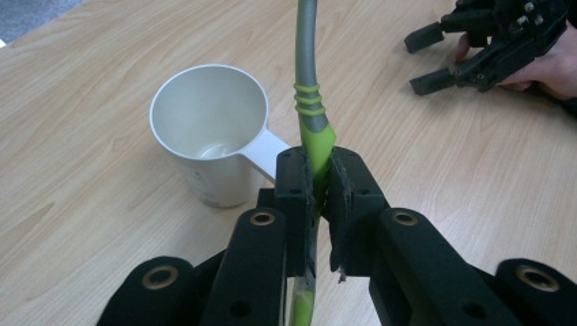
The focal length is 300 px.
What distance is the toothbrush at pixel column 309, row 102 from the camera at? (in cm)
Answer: 9.3
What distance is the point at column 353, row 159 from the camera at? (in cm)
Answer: 9.9
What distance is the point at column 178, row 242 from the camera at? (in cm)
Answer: 24.3
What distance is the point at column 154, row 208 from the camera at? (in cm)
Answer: 25.5
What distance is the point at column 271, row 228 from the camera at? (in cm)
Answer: 6.9
